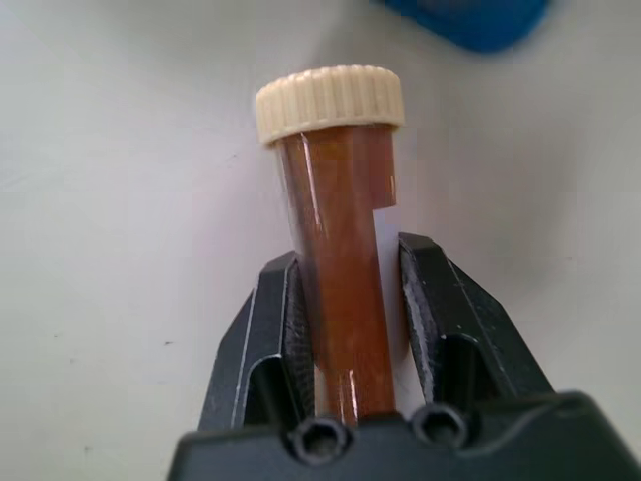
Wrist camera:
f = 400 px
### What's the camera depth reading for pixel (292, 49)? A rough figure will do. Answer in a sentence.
Pixel (292, 49) has a depth from the camera of 127 millimetres.

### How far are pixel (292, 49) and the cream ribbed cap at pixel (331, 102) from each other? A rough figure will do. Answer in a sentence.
The 3D distance between pixel (292, 49) and the cream ribbed cap at pixel (331, 102) comes to 61 millimetres.

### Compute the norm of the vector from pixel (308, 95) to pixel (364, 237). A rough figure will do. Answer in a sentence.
The distance from pixel (308, 95) to pixel (364, 237) is 30 millimetres.

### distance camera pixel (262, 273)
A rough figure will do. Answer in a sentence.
The depth of pixel (262, 273) is 87 millimetres.

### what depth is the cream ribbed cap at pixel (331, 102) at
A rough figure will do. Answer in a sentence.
The estimated depth of the cream ribbed cap at pixel (331, 102) from the camera is 77 millimetres.

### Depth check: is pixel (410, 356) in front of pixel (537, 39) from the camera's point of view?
yes

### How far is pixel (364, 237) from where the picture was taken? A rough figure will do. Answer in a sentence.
Looking through the camera, pixel (364, 237) is about 83 millimetres away.

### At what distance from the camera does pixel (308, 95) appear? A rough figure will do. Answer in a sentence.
The image puts pixel (308, 95) at a depth of 78 millimetres.

